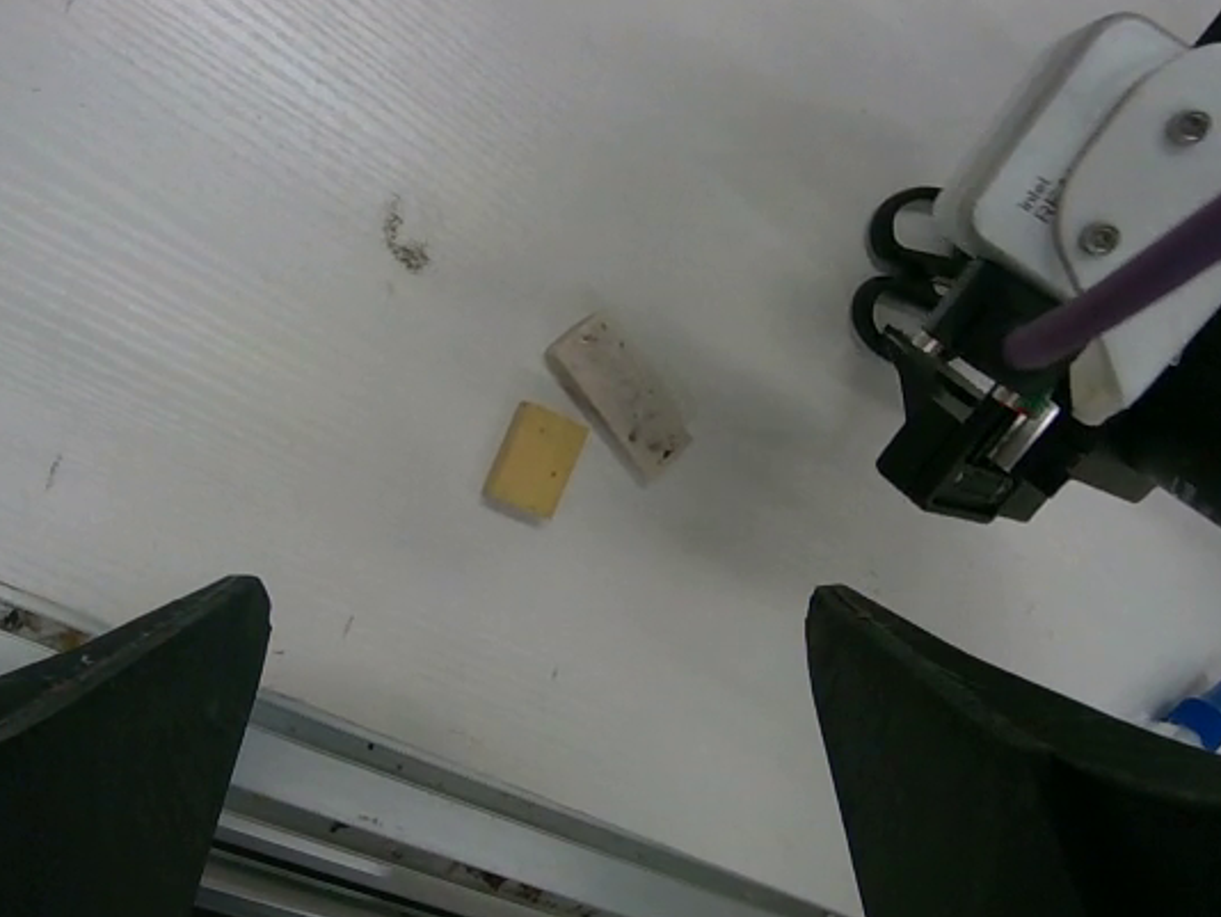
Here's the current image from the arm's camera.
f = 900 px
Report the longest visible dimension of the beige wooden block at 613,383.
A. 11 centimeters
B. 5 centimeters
B.

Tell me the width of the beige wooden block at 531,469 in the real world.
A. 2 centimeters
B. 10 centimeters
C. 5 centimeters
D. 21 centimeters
A.

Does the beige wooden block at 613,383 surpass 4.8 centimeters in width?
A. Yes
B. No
B.

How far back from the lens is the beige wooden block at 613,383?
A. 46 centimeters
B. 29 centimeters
B.

